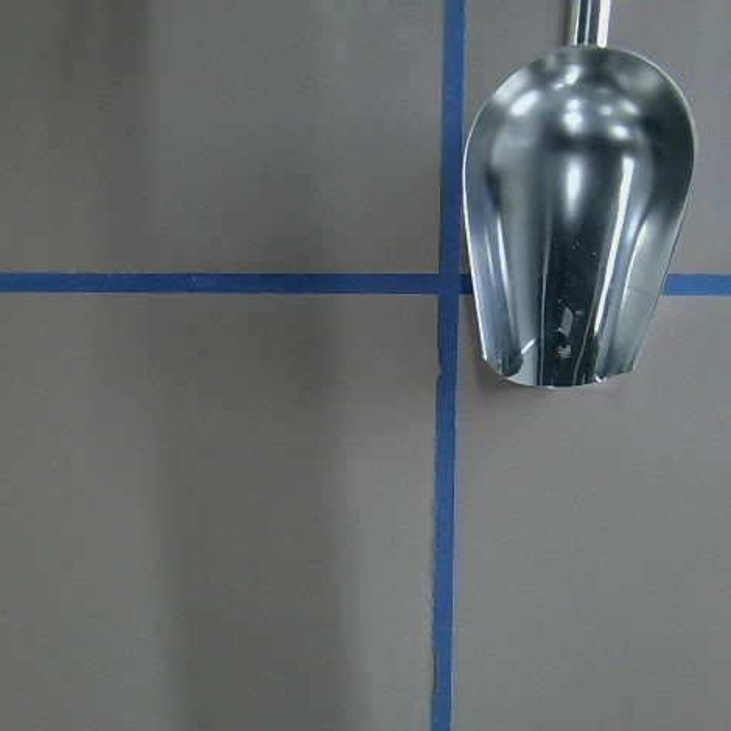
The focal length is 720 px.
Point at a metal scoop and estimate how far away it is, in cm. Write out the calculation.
Pixel: (579, 156)
Edge pixels: (464, 172), (681, 214)
Size in the image = √((681 − 464)² + (214 − 172)²) = 221 px
True size ≈ 9.6 cm
Depth = focal length × true size / size in the image = 720 × 9.6 / 221 = 31.3 cm
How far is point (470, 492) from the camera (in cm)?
35.5
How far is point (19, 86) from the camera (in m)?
0.364
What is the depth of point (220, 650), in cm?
36.7
